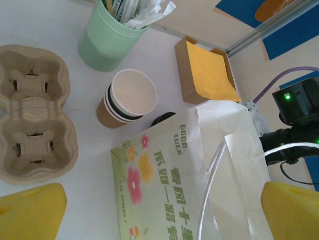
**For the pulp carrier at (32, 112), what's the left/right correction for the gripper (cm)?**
left 19.2 cm

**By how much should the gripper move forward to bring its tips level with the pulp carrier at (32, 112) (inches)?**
7.6 in

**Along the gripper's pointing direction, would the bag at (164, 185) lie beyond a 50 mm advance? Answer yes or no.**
yes

